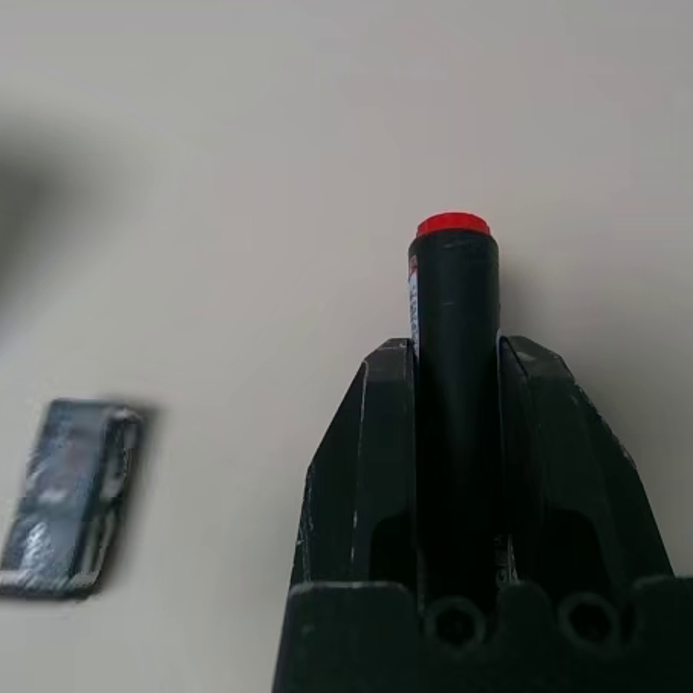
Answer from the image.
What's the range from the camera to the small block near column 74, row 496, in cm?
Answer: 13.1 cm from the camera.
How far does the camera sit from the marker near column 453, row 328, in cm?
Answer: Depth: 11.6 cm.
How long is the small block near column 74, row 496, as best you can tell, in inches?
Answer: I'd say 1.7 in.
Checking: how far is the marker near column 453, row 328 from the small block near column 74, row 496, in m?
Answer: Roughly 0.091 m in a straight line.
